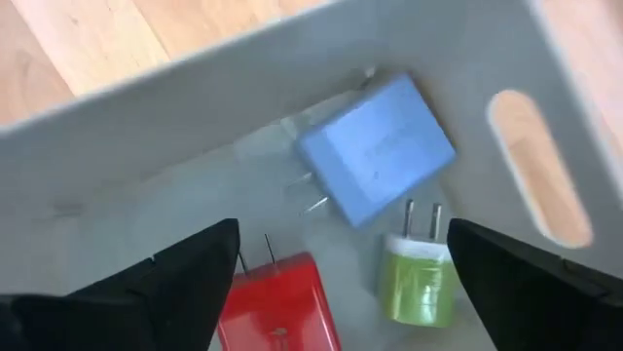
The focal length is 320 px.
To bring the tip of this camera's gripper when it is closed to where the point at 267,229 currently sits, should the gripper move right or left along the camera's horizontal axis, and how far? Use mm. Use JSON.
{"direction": "left", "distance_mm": 33}

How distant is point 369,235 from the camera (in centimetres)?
16.0

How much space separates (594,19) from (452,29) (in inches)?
5.77

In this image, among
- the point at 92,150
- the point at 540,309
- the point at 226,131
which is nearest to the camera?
the point at 540,309

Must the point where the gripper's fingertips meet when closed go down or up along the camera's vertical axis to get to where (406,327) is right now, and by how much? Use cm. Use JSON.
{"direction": "down", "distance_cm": 5.7}

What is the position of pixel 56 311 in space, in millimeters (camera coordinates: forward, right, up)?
(40, -33, -17)

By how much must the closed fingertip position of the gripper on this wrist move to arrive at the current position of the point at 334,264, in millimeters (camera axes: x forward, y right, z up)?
(48, 0, -25)

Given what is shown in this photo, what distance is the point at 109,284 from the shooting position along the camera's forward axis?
0.06m

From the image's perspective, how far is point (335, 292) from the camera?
15.7 cm

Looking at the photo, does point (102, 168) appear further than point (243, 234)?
No

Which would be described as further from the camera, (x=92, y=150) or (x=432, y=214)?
(x=432, y=214)

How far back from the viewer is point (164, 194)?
0.15 m

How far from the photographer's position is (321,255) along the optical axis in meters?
0.16

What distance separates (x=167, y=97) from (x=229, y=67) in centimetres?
1.8

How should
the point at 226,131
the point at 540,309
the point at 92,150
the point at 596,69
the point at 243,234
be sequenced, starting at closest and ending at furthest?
the point at 540,309
the point at 92,150
the point at 226,131
the point at 243,234
the point at 596,69

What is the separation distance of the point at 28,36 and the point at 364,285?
0.20 meters

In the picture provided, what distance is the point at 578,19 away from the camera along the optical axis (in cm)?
18.3

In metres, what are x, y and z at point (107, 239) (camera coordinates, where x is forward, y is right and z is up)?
(0.145, -0.095, -0.028)

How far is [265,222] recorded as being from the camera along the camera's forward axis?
0.15m

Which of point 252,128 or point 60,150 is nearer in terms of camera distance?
point 60,150

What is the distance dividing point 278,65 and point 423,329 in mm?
144

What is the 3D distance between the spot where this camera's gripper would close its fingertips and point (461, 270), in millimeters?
39

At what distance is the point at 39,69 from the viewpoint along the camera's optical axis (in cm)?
14.5

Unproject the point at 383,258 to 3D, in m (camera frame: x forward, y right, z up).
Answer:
(0.158, 0.035, -0.041)

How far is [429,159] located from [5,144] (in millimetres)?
136

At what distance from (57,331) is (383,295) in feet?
0.43

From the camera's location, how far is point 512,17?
89 mm
